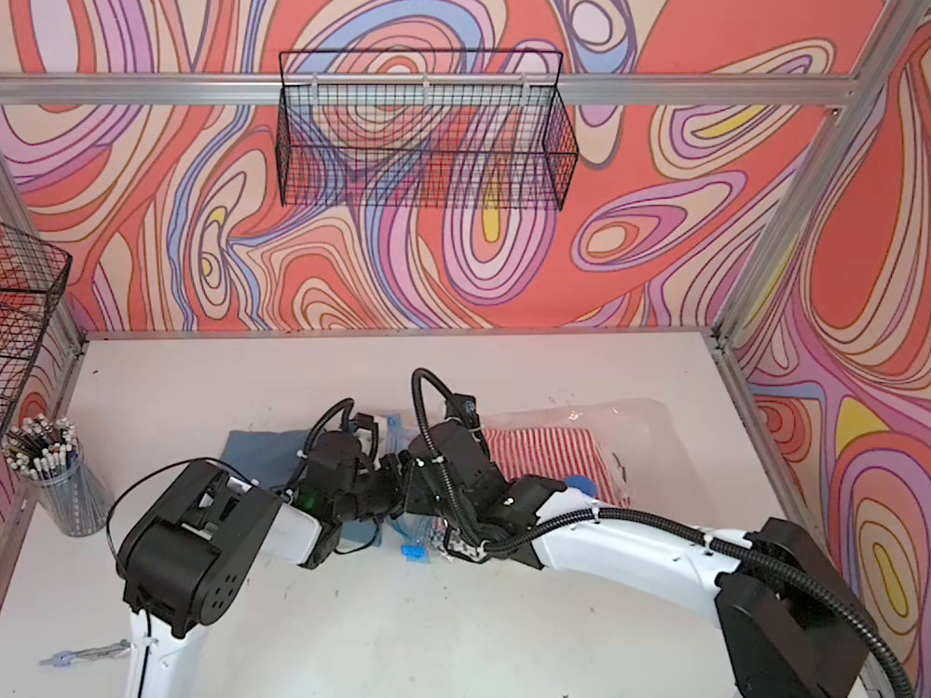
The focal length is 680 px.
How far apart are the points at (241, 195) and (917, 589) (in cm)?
105.3
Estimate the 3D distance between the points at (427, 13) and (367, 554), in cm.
69.9
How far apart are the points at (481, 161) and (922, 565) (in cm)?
78.0
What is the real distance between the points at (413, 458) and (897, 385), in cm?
64.5
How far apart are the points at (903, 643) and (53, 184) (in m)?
1.324
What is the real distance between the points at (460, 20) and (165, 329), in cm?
72.0
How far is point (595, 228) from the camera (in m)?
1.111
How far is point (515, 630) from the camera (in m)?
0.897
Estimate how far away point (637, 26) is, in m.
0.882
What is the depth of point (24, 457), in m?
0.843
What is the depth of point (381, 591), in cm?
92.6
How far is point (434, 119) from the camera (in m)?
0.979
